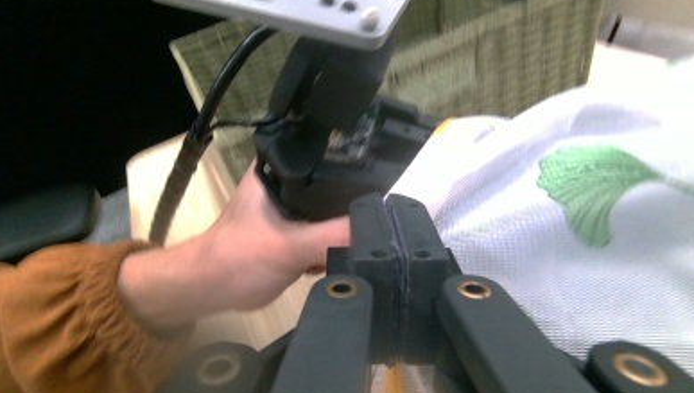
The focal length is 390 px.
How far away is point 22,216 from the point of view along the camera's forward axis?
394 millimetres

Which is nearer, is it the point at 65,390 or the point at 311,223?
the point at 311,223

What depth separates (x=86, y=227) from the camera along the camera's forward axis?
0.383 metres

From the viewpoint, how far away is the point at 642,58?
1.425 ft

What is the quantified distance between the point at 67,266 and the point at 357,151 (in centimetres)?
18.9

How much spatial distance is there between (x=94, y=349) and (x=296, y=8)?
218 millimetres

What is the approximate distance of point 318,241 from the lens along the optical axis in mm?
166

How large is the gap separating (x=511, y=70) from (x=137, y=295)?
0.347 m

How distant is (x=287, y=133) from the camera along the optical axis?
0.166 m

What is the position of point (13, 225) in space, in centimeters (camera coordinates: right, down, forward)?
(-33.1, 2.9, 38.6)

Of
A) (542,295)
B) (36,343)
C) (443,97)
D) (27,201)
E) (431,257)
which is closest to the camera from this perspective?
(431,257)

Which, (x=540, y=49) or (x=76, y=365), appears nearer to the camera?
(x=76, y=365)

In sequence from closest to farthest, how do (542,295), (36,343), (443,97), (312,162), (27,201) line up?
(542,295) → (312,162) → (36,343) → (443,97) → (27,201)

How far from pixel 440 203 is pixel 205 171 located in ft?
1.281

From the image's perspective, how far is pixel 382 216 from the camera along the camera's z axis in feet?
0.318

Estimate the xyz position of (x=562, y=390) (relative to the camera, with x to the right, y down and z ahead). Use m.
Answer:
(0.027, 0.024, 0.048)

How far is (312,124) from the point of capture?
0.165 metres

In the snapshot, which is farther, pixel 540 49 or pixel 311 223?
pixel 540 49

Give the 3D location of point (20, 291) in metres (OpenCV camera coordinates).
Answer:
(-0.180, 0.053, 0.214)

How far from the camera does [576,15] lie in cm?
35.7

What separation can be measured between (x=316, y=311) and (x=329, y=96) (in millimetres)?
110

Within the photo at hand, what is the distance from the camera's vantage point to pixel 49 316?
0.214m

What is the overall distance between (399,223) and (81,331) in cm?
21.7
